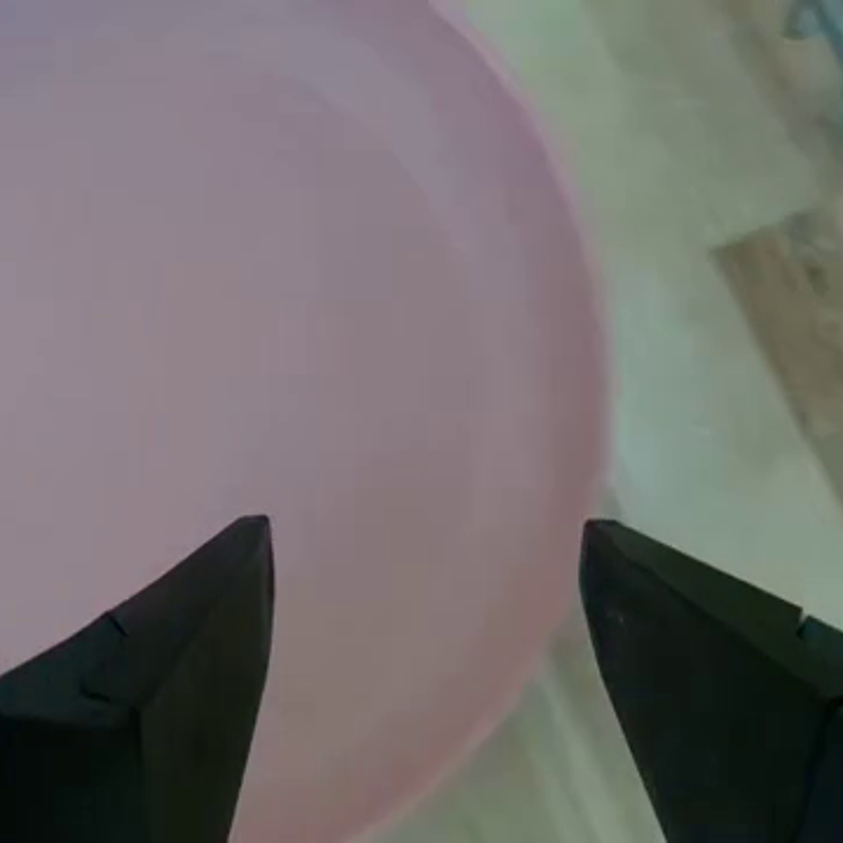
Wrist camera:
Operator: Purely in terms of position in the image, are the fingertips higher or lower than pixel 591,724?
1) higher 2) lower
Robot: 1
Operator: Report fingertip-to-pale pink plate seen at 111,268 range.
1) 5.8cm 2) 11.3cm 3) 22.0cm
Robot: 2
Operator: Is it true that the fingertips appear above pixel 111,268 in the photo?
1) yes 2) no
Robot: 2
